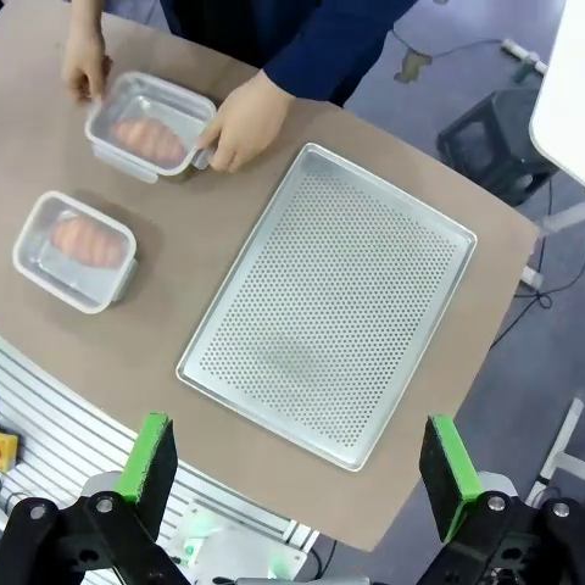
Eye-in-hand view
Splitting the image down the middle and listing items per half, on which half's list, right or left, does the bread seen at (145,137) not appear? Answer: right
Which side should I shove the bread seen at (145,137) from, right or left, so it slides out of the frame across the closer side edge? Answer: right
